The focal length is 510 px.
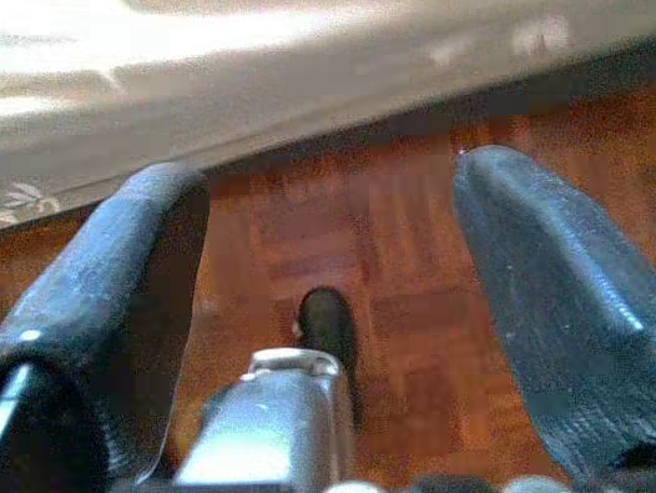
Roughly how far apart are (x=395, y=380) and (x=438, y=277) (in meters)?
0.15

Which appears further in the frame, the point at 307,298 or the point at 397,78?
the point at 307,298

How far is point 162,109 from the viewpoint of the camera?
0.33 meters

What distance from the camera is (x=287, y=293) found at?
692mm

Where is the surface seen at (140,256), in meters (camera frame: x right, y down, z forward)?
(-0.024, 0.001, 0.064)

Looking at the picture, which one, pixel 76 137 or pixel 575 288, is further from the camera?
pixel 76 137

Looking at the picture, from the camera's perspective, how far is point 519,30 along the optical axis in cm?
34.8

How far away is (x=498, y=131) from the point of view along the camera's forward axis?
25.73 inches

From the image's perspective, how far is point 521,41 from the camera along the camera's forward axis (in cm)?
36.6

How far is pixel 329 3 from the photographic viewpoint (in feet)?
0.89

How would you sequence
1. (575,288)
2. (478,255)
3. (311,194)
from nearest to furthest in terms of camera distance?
1. (575,288)
2. (478,255)
3. (311,194)

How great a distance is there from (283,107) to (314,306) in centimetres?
36.1

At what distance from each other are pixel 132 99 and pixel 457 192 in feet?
0.90

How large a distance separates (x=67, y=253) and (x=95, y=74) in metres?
0.27

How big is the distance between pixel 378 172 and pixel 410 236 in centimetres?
9.6

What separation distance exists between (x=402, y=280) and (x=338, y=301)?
0.09 metres

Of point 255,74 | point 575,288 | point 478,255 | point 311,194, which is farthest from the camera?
point 311,194

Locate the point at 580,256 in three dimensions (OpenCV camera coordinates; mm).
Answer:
(32, 1, 62)

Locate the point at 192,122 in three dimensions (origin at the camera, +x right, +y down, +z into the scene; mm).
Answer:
(-99, -90, 360)

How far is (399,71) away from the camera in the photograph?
35.8 cm

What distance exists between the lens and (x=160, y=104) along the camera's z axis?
32.7 cm

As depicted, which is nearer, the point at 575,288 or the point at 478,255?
the point at 575,288

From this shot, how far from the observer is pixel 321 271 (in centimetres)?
68.8
